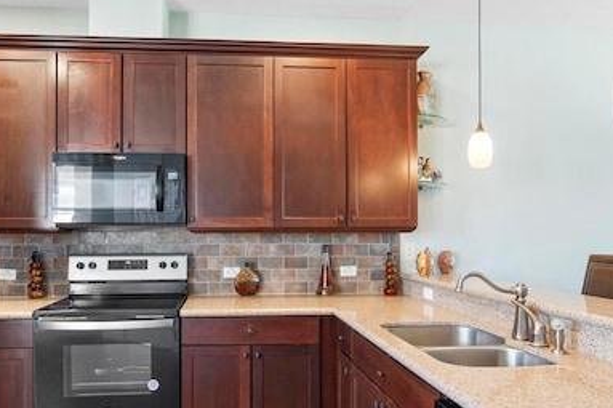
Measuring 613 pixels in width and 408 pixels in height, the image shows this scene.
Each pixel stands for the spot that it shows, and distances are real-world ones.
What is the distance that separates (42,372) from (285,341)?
1262 mm

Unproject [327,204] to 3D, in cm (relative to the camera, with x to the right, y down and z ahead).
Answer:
(12, 1, 293)

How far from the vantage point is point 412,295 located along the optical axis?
310 centimetres

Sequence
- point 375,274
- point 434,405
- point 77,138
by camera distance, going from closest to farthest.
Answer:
point 434,405
point 77,138
point 375,274

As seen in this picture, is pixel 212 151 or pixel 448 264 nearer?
pixel 212 151

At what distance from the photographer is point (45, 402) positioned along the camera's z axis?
228cm

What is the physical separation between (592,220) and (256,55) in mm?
2603

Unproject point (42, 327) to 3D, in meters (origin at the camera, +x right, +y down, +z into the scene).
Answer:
(-1.35, 0.63, 2.32)

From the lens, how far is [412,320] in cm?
222

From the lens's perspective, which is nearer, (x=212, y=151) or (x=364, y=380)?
(x=364, y=380)

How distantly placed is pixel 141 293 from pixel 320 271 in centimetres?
116

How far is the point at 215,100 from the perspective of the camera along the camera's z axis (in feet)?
9.31

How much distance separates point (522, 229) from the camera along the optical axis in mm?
3500

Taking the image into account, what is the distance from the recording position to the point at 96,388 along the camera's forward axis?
2.33 metres

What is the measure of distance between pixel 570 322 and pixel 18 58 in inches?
117

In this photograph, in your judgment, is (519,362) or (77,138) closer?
(519,362)

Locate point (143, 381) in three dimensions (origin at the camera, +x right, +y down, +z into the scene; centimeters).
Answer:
(-85, 93, 239)

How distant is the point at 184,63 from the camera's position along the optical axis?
9.25 ft

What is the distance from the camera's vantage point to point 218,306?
2.62 m

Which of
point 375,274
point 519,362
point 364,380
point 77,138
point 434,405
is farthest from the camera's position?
point 375,274

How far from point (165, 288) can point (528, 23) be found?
9.99ft

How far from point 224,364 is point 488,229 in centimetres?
206

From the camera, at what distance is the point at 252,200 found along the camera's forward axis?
2.84 meters
